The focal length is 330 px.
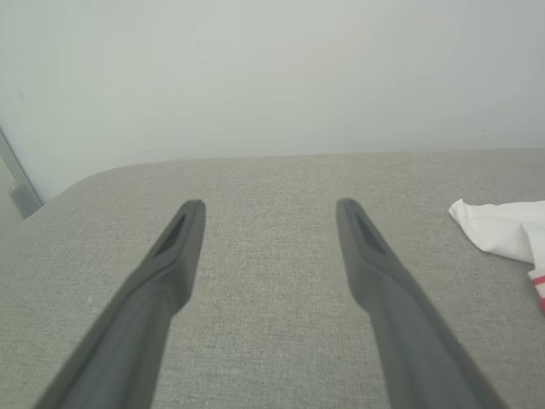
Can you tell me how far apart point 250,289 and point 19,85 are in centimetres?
72.1

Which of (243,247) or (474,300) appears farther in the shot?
(243,247)

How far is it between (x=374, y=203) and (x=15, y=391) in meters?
0.302

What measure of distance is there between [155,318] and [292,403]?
138 millimetres

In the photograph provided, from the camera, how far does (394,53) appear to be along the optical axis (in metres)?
0.510

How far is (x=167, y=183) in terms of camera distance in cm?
41.9

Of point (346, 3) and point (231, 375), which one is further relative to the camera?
point (346, 3)

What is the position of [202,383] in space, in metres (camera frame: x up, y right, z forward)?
(-0.103, -0.040, 0.195)

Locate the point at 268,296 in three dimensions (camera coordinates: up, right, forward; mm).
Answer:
(-65, -3, 237)

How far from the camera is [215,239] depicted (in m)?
0.298

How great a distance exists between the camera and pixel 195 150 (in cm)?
67.8

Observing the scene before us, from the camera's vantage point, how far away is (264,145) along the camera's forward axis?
643mm

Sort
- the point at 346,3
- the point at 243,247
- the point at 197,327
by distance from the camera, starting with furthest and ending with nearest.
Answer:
the point at 346,3, the point at 243,247, the point at 197,327

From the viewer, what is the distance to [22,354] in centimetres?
23.1

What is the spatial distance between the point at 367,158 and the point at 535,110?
0.356 metres

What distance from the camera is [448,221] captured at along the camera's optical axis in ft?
0.897

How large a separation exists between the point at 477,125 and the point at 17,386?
0.671m

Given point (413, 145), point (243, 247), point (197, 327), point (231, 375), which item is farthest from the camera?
point (413, 145)

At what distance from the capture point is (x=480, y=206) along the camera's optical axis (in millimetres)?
275

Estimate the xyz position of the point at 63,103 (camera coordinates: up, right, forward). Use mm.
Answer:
(207, -428, 668)

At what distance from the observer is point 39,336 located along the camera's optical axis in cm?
24.1

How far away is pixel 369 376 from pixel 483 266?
117 mm

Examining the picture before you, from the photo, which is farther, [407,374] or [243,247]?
[243,247]
